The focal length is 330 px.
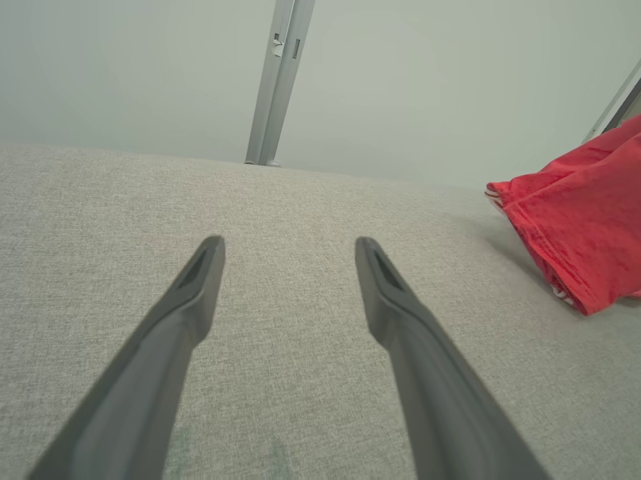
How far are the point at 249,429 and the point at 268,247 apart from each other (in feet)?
0.451

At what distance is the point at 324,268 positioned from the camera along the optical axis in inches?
10.52

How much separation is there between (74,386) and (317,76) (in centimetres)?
64.4

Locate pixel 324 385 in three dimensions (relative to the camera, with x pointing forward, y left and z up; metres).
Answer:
(0.189, -0.002, -0.083)

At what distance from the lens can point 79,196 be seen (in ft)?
0.784

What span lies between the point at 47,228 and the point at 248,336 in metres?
0.160

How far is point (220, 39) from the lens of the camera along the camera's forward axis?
528 mm

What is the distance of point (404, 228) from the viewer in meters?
0.371

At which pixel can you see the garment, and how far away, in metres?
(606, 213), 0.349 metres

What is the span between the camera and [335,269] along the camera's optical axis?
0.888 feet

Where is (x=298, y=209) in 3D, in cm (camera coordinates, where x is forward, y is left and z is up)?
(32.9, 2.2, 3.1)

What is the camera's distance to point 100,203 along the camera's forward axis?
241mm

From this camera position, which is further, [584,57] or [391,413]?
[584,57]

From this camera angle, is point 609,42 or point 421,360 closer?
point 421,360

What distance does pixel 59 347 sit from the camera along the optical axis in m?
0.149

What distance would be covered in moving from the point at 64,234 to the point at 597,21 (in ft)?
3.586

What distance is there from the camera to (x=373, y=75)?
677mm

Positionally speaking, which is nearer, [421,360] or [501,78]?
[421,360]
